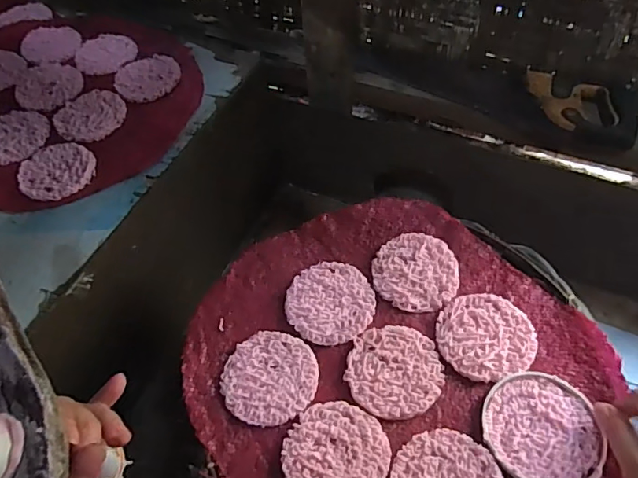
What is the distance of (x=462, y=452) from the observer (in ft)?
1.278

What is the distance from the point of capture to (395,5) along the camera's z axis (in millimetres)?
741

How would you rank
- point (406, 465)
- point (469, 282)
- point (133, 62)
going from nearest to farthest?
point (406, 465) → point (469, 282) → point (133, 62)

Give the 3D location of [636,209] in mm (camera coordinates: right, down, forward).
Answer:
(401, -37, 641)

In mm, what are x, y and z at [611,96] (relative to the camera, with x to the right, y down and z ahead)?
(395, -193, 685)

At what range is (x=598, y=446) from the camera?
381 millimetres

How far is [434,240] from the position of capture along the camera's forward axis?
0.493 meters

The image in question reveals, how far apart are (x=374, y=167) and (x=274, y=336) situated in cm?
36.7

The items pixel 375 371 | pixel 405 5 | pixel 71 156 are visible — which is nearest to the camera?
pixel 375 371

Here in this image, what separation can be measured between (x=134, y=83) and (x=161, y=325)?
29.3cm

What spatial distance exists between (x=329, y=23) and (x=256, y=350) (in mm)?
424

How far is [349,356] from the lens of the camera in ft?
1.447

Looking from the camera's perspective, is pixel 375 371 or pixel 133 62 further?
pixel 133 62

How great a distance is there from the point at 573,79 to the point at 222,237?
52.7 centimetres

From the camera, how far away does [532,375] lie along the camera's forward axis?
41.8 centimetres

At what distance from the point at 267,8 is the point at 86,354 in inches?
24.04

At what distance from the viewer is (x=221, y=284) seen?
480mm

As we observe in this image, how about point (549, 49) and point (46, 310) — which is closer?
point (46, 310)

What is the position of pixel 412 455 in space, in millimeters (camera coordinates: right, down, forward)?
(72, 166, 391)

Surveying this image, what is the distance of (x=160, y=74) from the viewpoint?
2.043 feet

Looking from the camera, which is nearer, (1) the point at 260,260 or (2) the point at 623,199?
(1) the point at 260,260

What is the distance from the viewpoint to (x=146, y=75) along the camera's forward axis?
0.621 metres

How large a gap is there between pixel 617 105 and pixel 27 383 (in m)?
0.744
